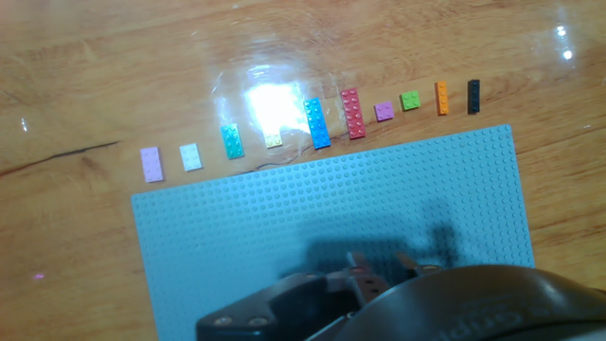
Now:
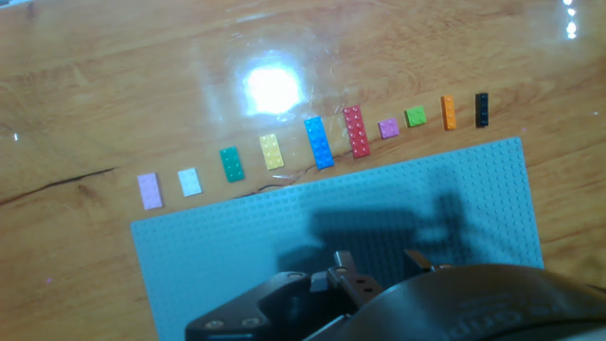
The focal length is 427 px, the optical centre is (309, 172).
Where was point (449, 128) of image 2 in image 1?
[442, 113]
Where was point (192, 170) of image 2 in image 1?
[194, 145]
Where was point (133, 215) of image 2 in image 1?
[133, 188]
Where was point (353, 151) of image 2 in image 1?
[349, 132]
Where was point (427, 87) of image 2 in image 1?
[422, 74]
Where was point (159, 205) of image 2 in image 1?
[160, 178]
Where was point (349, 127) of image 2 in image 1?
[346, 109]
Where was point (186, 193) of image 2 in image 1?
[186, 168]
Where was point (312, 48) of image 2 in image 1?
[313, 33]
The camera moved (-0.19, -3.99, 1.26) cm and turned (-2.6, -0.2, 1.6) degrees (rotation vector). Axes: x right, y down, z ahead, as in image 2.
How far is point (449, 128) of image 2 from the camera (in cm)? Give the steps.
Same point in image 1: (442, 113)
Lens distortion: small
Without the rotation = (442, 113) rotated by (2.6, 0.2, -1.6) degrees = (443, 89)
Shift in y = 89 - 128 = -39 px
Pixels from centre = 89 - 172 = -83 px
Depth = (focal length * move down - pixels from centre * move ahead) / shift = (427 * (-3.99) - (-83) * 1.26) / (-39) = (-1703.73 - (-104.58)) / (-39) = -1599.15 / (-39) = 41.0 cm
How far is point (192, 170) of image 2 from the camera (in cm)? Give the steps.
Same point in image 1: (194, 145)
Lens distortion: small
Without the rotation = (194, 145) rotated by (2.6, 0.2, -1.6) degrees = (194, 129)
Shift in y = 129 - 170 = -41 px
Pixels from centre = 129 - 172 = -43 px
Depth = (focal length * move down - pixels from centre * move ahead) / shift = (427 * (-3.99) - (-43) * 1.26) / (-41) = (-1703.73 - (-54.18)) / (-41) = -1649.55 / (-41) = 40.2 cm
